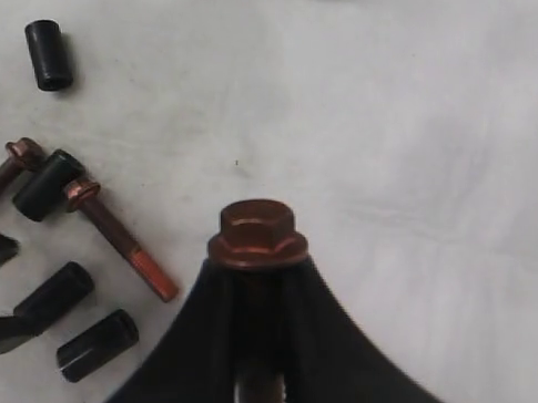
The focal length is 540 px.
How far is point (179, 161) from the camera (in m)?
0.28
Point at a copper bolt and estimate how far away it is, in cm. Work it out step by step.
Pixel: (82, 193)
Endpoints: (70, 184), (177, 285)
Apparent span = sqrt((177 - 70)^2 + (285 - 184)^2) = 147 px
True span: about 7.2 cm
Depth = focal length * true span / apparent span = 540 * 7.2 / 147 = 26.4 cm
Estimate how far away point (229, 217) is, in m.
0.10
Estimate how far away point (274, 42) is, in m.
0.28
